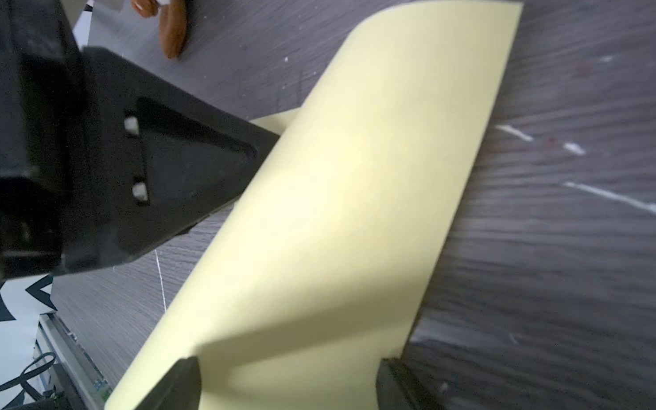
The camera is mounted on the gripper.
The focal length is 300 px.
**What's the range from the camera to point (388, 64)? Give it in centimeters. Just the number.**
10.0

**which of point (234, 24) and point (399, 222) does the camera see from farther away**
point (234, 24)

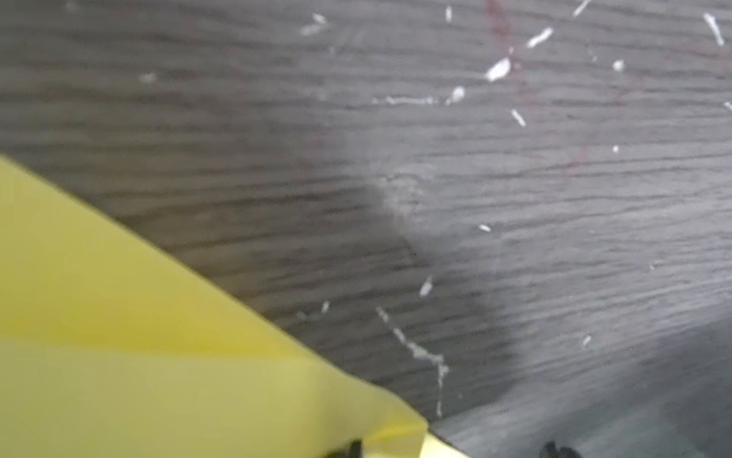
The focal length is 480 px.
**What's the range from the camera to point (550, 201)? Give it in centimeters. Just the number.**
8.8

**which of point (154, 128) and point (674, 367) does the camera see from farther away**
point (674, 367)

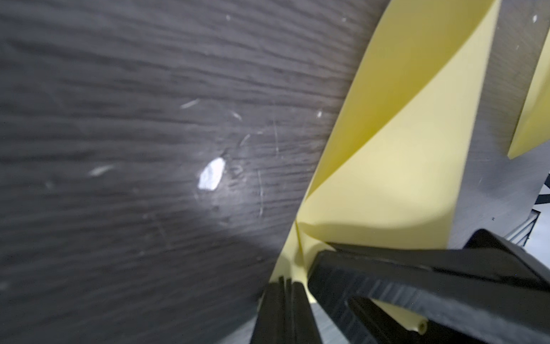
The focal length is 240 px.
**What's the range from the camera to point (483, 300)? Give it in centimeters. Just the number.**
6.8

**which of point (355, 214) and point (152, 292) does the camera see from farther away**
point (355, 214)

